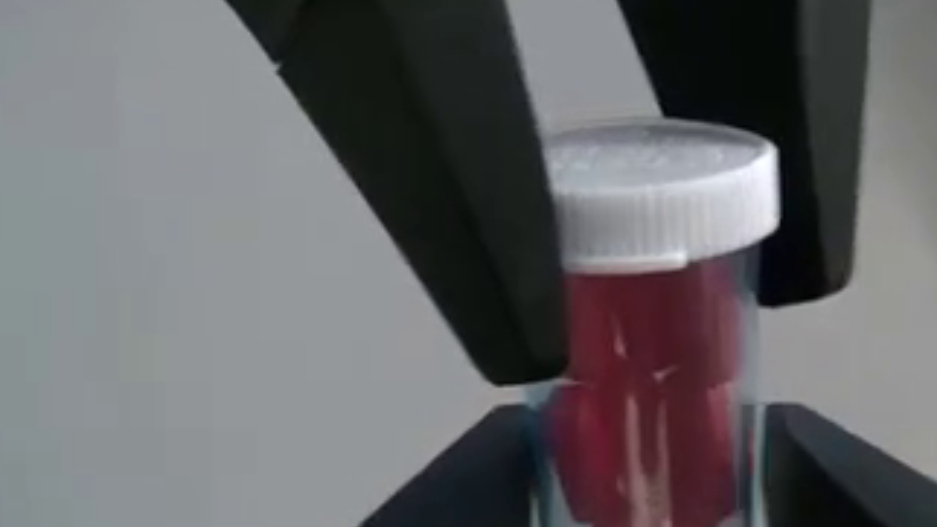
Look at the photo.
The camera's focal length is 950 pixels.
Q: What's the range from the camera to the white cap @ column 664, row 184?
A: 7.8cm
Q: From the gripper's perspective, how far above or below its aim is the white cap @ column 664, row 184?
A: up 3.7cm
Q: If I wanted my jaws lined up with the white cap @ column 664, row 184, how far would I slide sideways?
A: left 0.4cm
